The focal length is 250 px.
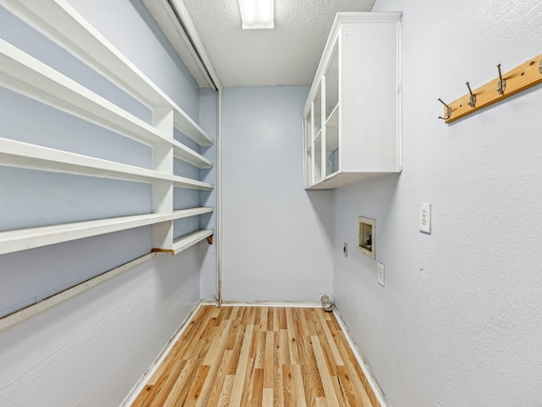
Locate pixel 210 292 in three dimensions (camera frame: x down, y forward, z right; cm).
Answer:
(101, 286, -70)

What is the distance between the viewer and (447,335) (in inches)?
36.9

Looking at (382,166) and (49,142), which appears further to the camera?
(382,166)

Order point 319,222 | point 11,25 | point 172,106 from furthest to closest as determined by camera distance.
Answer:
1. point 319,222
2. point 172,106
3. point 11,25

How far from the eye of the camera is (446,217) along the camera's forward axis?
95cm

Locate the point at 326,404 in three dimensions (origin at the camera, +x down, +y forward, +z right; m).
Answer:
(1.17, 1.48, 0.32)

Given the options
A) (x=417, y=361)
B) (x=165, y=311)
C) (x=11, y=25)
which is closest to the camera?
(x=11, y=25)

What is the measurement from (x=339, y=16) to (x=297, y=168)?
165cm

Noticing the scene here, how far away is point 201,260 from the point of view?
9.41 ft

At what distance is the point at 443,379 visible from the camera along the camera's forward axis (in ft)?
3.14

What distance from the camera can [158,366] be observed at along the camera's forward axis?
176 cm

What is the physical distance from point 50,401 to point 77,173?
0.87 meters

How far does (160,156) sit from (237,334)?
1.62 metres

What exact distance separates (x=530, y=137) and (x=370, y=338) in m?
1.51

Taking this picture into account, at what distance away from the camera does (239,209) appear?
2.86m

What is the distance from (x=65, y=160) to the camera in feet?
2.71

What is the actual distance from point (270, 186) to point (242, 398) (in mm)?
1913

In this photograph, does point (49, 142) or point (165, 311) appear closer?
point (49, 142)

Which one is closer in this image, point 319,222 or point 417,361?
point 417,361

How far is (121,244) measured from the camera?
1.34 meters

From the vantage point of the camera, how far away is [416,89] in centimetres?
116

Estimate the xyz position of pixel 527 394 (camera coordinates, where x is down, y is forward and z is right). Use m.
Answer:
(0.48, 0.64, 0.64)

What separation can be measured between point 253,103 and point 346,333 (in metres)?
2.49
